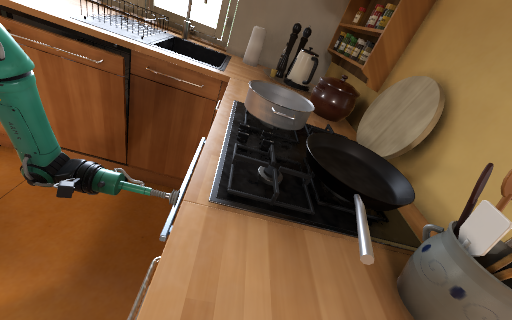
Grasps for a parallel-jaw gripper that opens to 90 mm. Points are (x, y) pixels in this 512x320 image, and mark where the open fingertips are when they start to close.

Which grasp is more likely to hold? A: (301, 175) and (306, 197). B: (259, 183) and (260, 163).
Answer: B

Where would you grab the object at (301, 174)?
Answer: [[260, 190], [283, 199]]

